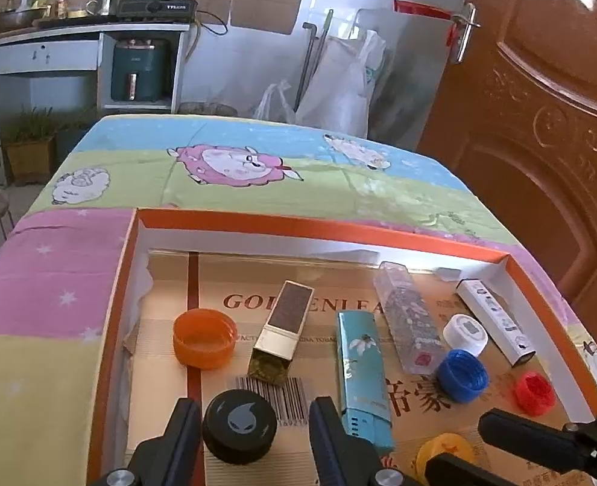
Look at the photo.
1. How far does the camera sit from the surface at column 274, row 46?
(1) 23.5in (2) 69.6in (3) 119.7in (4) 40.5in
(2) 69.6in
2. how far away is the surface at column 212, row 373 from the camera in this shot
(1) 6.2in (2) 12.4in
(1) 6.2in
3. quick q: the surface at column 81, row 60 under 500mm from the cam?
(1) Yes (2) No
(2) No
